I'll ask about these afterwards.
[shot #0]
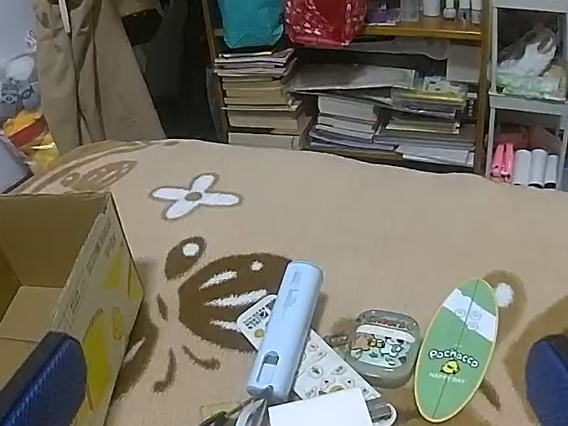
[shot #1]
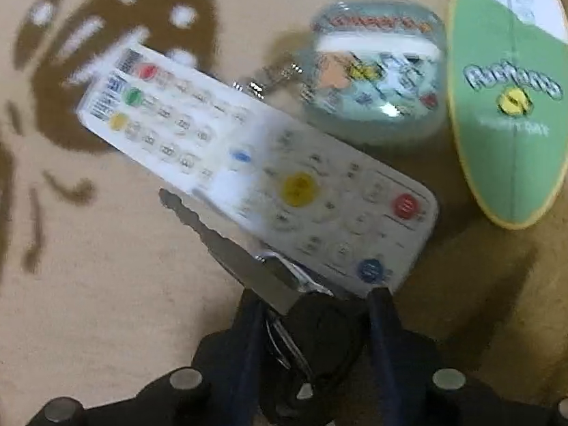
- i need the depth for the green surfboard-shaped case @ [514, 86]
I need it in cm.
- 14.6cm.
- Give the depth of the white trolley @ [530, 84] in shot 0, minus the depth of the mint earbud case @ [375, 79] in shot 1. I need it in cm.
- 92.3cm.
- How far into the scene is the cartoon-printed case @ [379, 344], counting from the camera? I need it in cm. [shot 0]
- 36.6cm.
